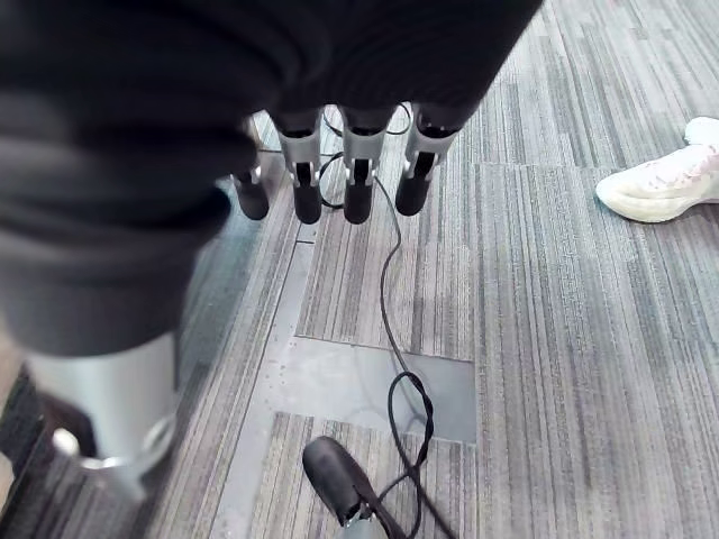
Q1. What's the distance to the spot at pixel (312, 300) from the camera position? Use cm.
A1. 65

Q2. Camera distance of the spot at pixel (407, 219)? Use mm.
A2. 706

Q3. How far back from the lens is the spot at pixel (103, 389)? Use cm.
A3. 10

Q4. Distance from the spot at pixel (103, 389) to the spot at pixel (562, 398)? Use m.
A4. 0.59

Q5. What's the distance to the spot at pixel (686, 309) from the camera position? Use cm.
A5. 57

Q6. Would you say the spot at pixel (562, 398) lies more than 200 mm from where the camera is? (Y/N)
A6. Y

